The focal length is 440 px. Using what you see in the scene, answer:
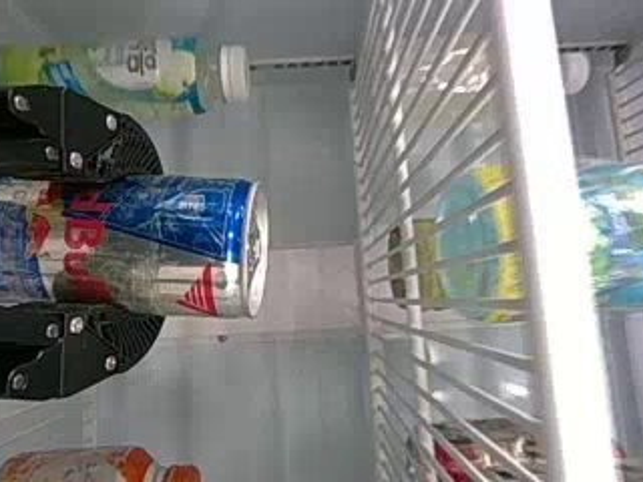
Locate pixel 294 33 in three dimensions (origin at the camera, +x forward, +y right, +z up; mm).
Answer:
(399, -25, 192)

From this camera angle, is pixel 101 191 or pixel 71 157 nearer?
pixel 71 157

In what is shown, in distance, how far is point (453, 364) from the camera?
1.501 ft

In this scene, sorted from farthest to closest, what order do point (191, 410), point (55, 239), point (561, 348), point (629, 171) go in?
1. point (191, 410)
2. point (629, 171)
3. point (55, 239)
4. point (561, 348)

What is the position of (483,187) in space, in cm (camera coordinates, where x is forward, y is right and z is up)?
(16.9, 6.1, 2.0)

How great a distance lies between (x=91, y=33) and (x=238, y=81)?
16.1 centimetres

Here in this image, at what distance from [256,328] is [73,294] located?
292 mm

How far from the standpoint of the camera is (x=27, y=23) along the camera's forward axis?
1.088ft

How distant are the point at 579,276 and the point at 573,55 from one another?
0.284 metres

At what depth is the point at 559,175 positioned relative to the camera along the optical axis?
0.112m

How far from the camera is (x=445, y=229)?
20.0 centimetres

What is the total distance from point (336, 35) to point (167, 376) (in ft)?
1.225

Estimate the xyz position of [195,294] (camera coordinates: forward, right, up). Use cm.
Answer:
(15.2, -4.5, -1.9)

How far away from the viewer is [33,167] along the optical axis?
0.113 meters

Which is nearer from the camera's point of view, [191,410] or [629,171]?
[629,171]

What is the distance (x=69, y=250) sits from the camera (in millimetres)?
147

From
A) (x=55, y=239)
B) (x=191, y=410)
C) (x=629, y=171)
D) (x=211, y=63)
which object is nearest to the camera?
(x=55, y=239)

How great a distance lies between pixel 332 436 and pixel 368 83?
336 mm

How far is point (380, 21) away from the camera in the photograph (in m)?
0.315

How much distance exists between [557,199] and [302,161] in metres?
0.368

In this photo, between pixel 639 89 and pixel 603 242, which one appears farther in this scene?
pixel 639 89

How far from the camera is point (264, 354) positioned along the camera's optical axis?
0.444 metres

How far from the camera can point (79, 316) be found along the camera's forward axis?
125 millimetres
